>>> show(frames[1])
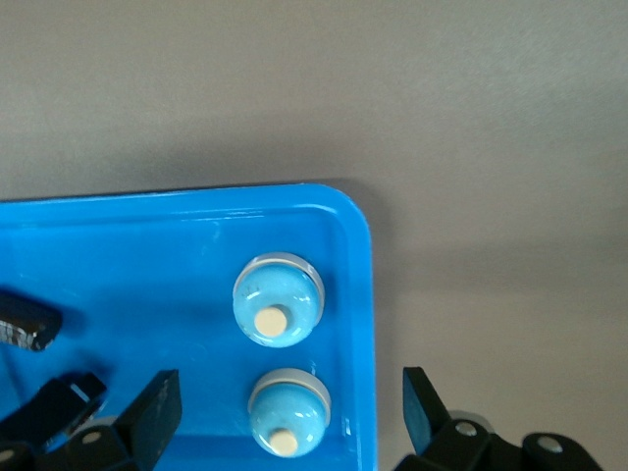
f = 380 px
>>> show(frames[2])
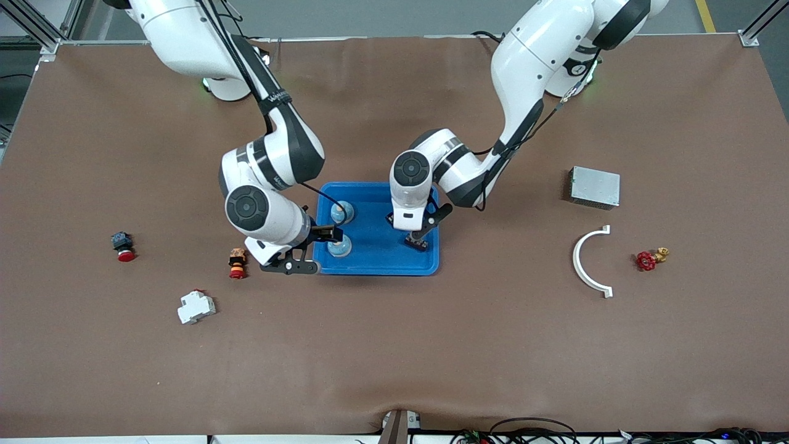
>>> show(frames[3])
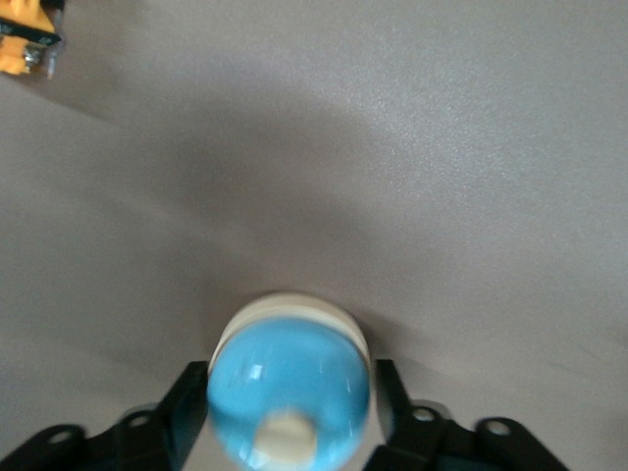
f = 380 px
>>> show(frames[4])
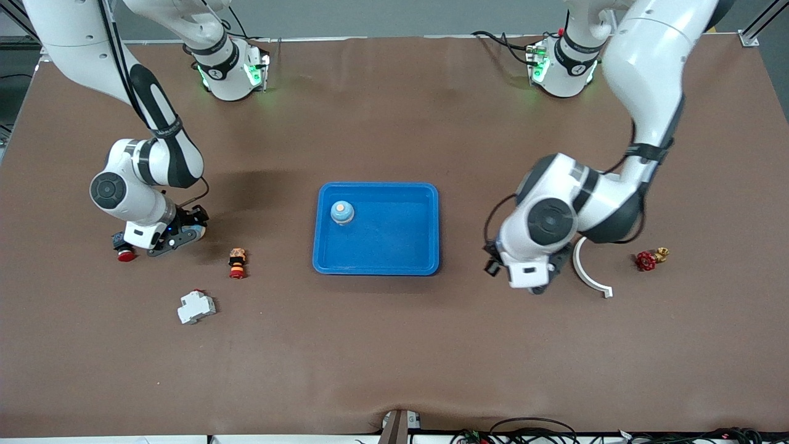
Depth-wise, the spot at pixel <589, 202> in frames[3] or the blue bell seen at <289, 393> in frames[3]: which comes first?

the blue bell seen at <289, 393> in frames[3]

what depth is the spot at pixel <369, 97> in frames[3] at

5.2 inches

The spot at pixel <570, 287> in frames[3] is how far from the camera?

5.8 inches

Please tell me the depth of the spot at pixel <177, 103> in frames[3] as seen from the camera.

5.2 inches

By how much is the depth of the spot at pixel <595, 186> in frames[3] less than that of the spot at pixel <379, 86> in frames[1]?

3.7 inches

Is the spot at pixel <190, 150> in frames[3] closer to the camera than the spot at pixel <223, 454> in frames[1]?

yes

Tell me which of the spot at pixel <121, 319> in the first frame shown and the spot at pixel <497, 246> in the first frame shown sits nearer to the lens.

the spot at pixel <497, 246> in the first frame shown

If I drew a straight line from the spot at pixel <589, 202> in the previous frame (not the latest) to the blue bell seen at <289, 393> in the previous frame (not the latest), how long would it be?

5.0 inches

